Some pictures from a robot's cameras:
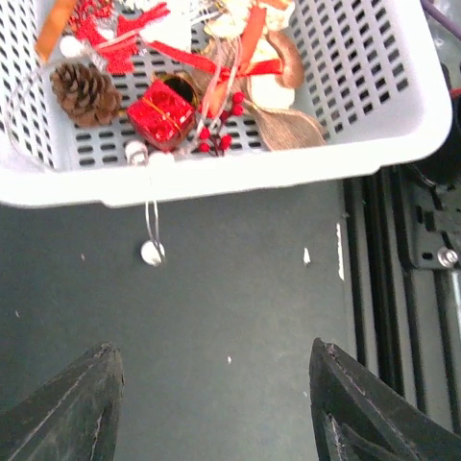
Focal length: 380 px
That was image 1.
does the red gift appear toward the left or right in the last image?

left

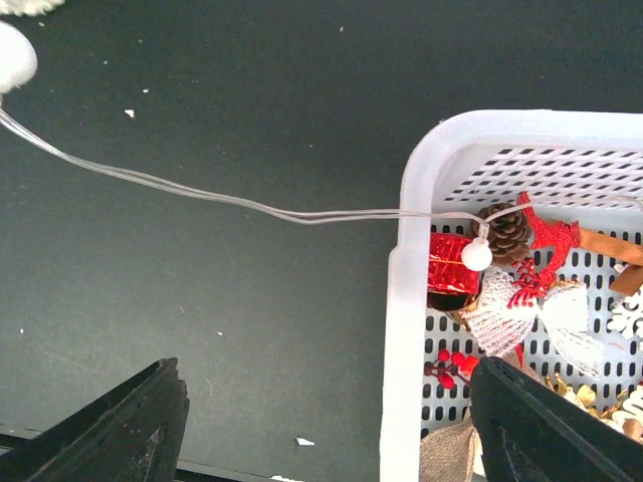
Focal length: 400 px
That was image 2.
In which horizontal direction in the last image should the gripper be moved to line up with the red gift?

right

